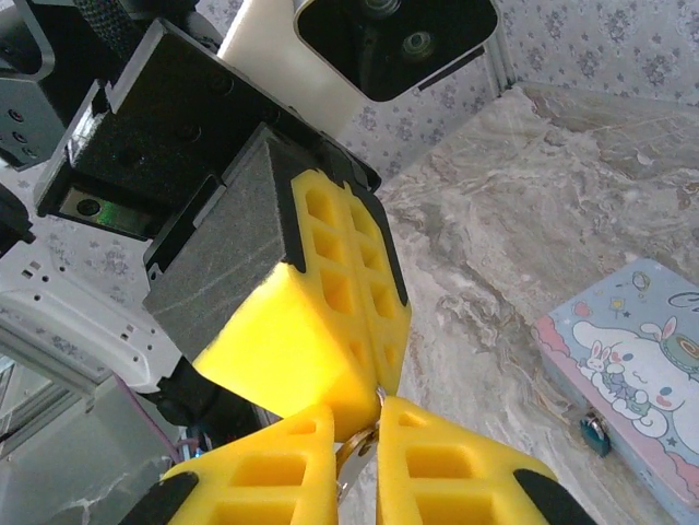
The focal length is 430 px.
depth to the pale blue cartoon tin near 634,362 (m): 0.331
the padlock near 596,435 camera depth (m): 0.348
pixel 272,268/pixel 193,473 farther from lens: pixel 272,268
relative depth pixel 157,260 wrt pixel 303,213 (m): 0.032
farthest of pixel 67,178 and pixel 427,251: pixel 427,251
